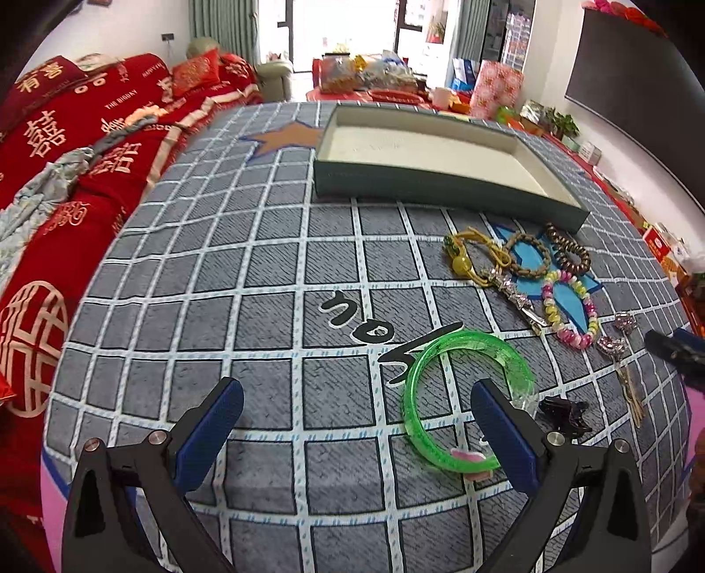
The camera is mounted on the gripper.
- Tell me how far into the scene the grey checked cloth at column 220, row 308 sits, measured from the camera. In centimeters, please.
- Around 15.1 centimeters
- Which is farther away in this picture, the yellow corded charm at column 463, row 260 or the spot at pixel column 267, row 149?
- The spot at pixel column 267, row 149
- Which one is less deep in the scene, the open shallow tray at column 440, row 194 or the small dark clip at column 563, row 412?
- The small dark clip
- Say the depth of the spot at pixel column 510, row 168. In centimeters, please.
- Around 29.8 centimeters
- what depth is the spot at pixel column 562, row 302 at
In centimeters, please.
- Around 16.8 centimeters
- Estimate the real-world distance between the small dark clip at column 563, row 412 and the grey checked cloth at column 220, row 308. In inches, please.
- Around 8.4 inches
